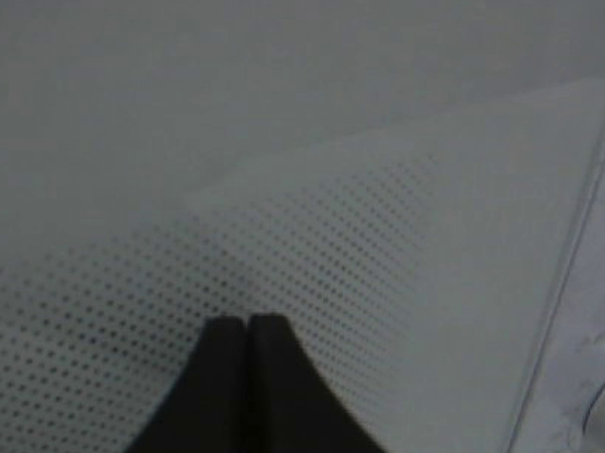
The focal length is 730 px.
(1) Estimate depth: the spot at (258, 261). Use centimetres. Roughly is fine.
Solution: 13
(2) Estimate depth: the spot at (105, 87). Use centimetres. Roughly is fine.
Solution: 10
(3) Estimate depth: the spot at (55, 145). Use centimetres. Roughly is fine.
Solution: 10
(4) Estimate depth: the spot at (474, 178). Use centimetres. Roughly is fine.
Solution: 15
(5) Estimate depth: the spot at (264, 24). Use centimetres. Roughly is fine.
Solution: 11
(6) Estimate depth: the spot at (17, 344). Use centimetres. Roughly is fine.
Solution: 11
